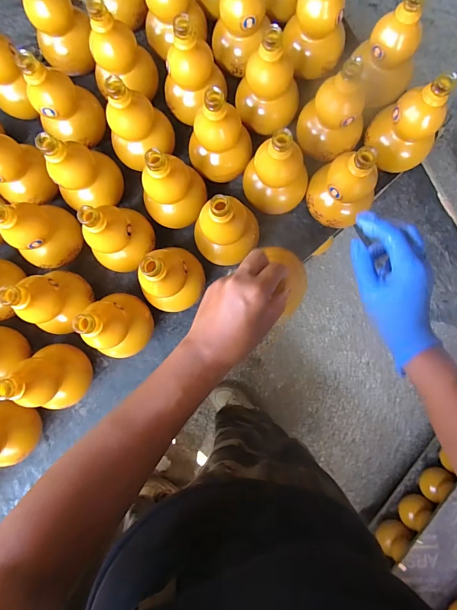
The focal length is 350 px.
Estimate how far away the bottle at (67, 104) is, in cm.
54.7
